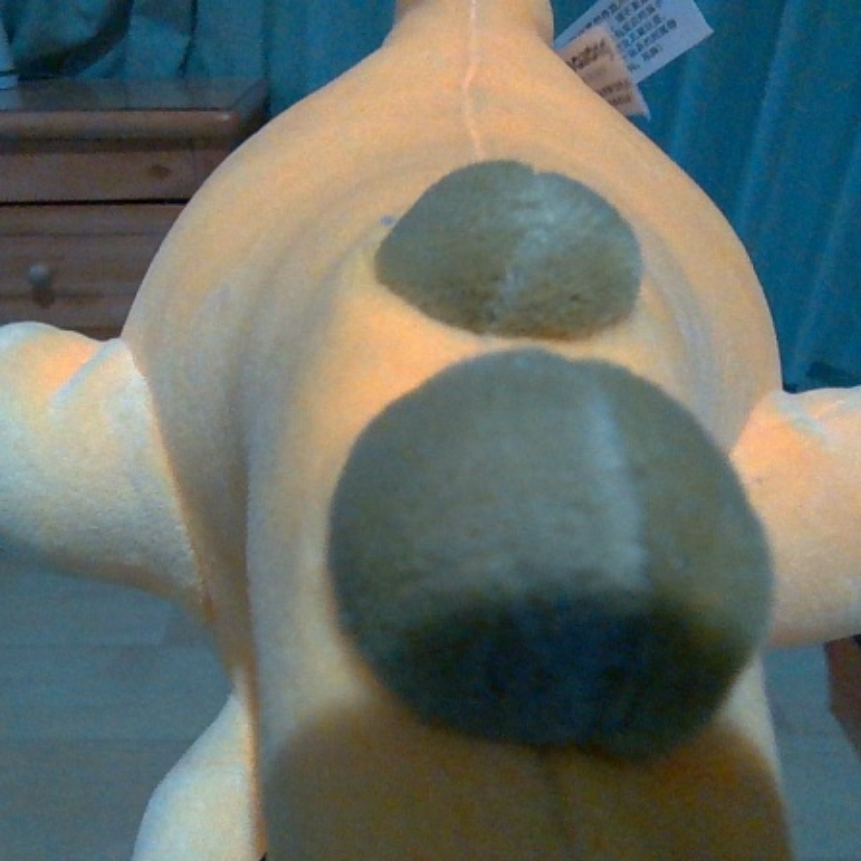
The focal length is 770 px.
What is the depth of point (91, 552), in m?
0.115
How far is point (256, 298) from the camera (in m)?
0.095
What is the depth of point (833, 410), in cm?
11.6
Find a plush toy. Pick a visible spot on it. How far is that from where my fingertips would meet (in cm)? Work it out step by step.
Where the fingertips would meet: at (434, 641), depth ≈ 10.0 cm
Plush toy: at (437, 418), depth ≈ 5.4 cm
Ahead = object depth - fingertip depth = 5.4 - 10.0 = -4.6 cm
Right of the fingertips ≈ -0.3 cm
Down from the fingertips ≈ -2.6 cm
Total distance = √(ahead² + right² + down²) = √((-4.6)² + (-0.3)² + (-2.6)²) = 5.3 cm
